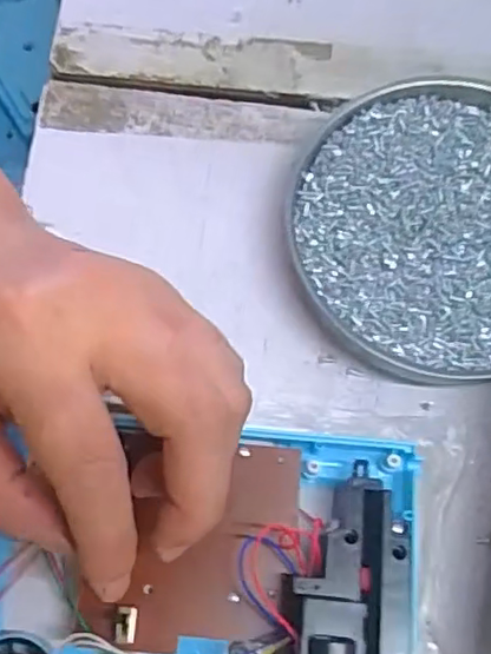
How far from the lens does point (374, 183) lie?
1.067ft

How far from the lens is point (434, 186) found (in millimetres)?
330

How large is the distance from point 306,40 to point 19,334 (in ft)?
0.811

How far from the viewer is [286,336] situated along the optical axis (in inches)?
12.46

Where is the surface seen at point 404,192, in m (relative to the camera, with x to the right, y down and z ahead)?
(0.070, -0.057, 0.327)

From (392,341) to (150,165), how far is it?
142mm

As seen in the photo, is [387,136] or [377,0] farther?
[377,0]

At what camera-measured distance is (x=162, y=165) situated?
1.136 feet

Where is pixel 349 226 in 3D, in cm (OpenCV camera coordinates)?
(4.5, -4.2, 32.1)

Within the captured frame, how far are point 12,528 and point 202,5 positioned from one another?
0.279m

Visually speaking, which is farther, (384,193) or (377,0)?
(377,0)

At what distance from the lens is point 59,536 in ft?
0.645

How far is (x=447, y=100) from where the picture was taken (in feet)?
1.110

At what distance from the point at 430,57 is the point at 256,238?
0.411 ft

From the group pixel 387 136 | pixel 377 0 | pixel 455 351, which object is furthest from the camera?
pixel 377 0

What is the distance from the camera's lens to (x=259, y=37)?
1.200ft

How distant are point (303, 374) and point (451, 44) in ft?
0.602

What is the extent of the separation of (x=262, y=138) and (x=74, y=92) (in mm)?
93

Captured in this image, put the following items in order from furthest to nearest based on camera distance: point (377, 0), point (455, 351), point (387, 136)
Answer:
point (377, 0) → point (387, 136) → point (455, 351)

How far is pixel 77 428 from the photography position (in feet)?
0.590

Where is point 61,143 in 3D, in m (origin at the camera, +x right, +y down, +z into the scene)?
(-0.088, -0.086, 0.348)

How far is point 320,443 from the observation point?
25.5 cm
